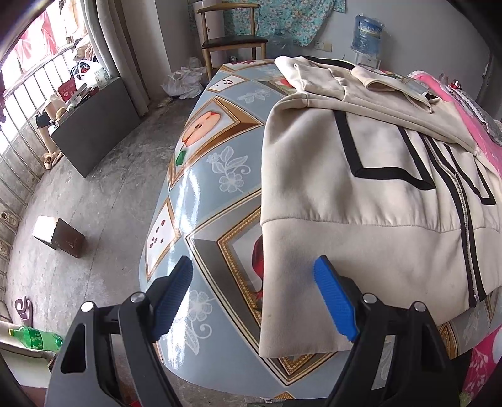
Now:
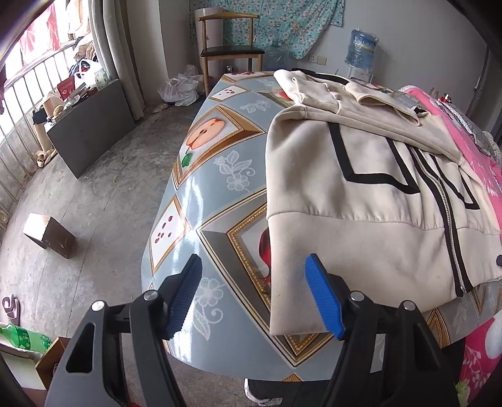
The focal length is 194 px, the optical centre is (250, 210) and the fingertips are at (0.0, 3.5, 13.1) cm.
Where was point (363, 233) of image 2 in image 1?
[371, 240]
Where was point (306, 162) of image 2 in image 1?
[308, 156]
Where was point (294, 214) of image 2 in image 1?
[290, 220]
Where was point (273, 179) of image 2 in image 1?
[269, 178]
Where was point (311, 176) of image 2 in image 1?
[314, 172]
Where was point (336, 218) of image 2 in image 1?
[340, 222]
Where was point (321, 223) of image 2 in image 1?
[322, 230]
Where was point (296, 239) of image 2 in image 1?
[292, 249]
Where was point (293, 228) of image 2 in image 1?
[289, 237]
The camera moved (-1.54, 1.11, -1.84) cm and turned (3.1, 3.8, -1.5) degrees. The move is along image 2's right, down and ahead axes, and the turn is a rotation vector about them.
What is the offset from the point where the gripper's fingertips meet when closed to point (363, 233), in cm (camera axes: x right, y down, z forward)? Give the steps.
Same point in image 1: (371, 240)
Lens distortion: too large to triangulate
Depth ~ 14.2 cm
Right of the camera ~ 9.5 cm
Down from the camera ~ 1.9 cm
Offset = (right, down, depth) - fingertips = (9.5, 1.9, 14.2) - (0.0, 3.5, 13.1) = (9.5, -1.6, 1.1) cm
Is that point where the fingertips would close? no
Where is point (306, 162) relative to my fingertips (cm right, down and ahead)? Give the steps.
Same point in image 1: (308, 156)
Lens distortion: small
Corrected for the turn = (308, 156) rotated by (-3.1, -3.8, 1.5) degrees = (295, 169)
Shift in x = 295 - 306 = -11 px
Pixels from centre = 295 - 250 = 45 px
Depth = (focal length * move right - pixels from centre * move ahead) / shift = (194 * (-1.54) - 45 * (-1.84)) / (-11) = (-298.76 - (-82.8)) / (-11) = -215.96 / (-11) = 19.6 cm
Right of the camera ~ 6.0 cm
Down from the camera ~ -5.1 cm
Offset = (right, down, depth) - fingertips = (6.0, -5.1, 19.6) - (0.0, 3.5, 13.1) = (6.0, -8.6, 6.5) cm
Is that point where the fingertips would close? no
